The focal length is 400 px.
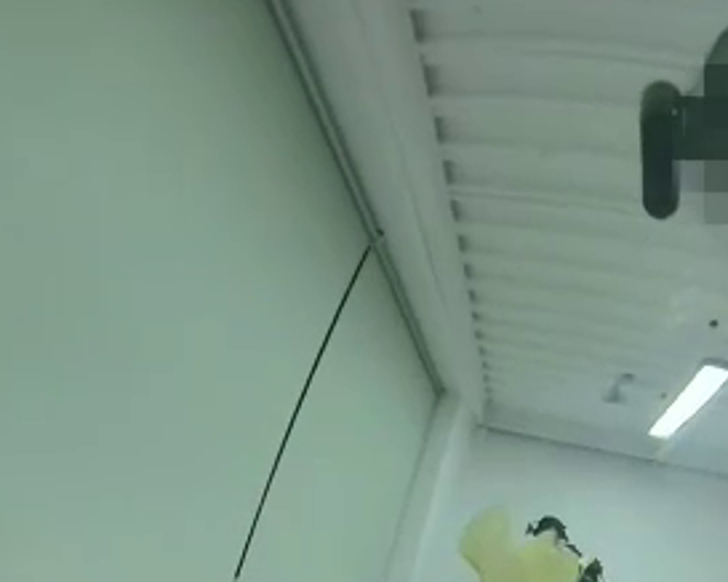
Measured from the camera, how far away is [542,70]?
1523 millimetres

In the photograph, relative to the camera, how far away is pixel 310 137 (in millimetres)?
1640

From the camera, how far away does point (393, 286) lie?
2401 mm

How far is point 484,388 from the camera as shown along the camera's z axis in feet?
12.065

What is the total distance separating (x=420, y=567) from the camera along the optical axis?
2.572 m

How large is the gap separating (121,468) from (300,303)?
0.890 m

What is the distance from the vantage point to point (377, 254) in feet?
7.219

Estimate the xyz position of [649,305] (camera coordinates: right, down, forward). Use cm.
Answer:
(167.1, -1.7, 208.9)

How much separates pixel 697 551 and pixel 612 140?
3546 mm

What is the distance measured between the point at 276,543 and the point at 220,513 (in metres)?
0.391

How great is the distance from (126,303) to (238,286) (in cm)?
39.9

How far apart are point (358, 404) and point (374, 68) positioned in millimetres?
1530

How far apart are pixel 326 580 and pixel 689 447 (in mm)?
3523

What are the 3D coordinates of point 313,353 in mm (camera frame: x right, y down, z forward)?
(-217, 257, 1730)

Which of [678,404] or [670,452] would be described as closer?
[678,404]

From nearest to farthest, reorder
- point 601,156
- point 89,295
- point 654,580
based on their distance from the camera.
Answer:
1. point 89,295
2. point 601,156
3. point 654,580

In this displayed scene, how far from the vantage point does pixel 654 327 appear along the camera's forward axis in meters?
2.175

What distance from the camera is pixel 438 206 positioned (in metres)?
2.158

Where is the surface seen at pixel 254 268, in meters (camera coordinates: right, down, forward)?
(-0.364, -0.083, 1.417)

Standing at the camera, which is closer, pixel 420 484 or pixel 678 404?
pixel 678 404

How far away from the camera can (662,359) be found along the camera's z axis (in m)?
2.324

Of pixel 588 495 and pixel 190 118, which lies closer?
pixel 190 118

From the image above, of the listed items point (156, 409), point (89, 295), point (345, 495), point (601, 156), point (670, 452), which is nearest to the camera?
point (89, 295)
